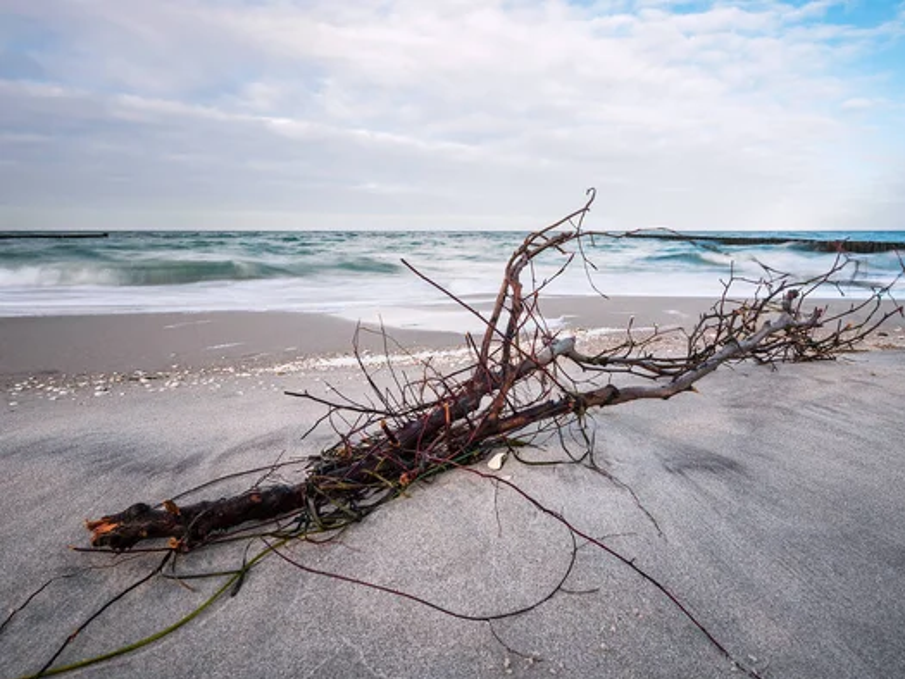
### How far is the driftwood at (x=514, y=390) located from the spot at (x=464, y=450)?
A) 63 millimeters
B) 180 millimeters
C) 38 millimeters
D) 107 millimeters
B) 180 millimeters

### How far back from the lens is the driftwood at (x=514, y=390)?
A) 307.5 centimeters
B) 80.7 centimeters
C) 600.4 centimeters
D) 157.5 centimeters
D) 157.5 centimeters

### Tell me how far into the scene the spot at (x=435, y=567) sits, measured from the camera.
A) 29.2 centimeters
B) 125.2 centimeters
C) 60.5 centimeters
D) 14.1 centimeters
B) 125.2 centimeters

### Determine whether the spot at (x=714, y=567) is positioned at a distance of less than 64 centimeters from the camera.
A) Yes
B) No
B) No

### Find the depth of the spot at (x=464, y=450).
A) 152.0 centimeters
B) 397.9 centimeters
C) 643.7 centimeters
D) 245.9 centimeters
A) 152.0 centimeters

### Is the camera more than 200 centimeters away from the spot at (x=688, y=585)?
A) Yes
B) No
B) No

